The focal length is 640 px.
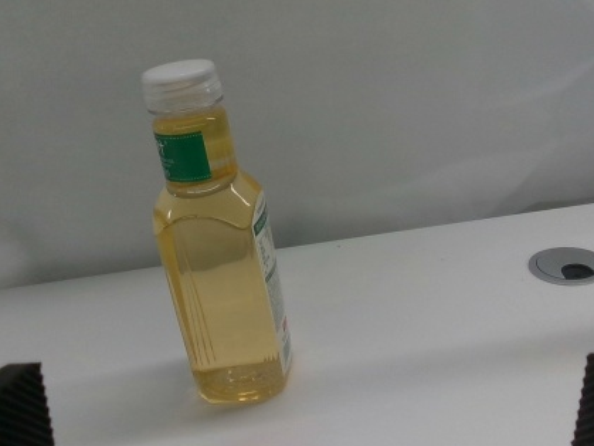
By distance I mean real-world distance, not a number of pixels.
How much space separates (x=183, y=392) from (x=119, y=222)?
8.69 inches

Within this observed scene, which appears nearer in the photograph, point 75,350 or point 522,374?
point 522,374

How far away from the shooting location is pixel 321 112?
1.832 feet

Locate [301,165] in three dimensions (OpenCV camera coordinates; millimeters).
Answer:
(4, -52, 577)

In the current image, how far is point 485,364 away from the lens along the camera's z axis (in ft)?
1.31

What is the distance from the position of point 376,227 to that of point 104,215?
0.830ft

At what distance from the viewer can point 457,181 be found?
0.60 meters

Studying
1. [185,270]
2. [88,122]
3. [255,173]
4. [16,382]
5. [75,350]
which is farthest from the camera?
[255,173]

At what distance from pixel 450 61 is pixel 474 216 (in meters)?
0.15

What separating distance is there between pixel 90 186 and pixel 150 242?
0.245 feet

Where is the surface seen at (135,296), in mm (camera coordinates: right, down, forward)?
(-137, 62, 541)

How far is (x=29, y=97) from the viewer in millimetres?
526

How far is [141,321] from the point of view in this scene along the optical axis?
50.3cm

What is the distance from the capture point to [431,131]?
57.8 cm

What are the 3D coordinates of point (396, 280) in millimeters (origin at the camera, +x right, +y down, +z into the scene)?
(79, 46, 508)

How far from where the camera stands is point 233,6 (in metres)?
0.51

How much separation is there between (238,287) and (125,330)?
181mm

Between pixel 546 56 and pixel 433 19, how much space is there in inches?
4.29

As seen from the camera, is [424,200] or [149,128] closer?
[149,128]

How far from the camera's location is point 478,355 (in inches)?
16.05

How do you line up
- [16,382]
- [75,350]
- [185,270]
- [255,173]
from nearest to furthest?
1. [16,382]
2. [185,270]
3. [75,350]
4. [255,173]

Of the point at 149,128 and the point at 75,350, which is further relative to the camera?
the point at 149,128

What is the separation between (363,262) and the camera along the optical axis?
1.780 ft
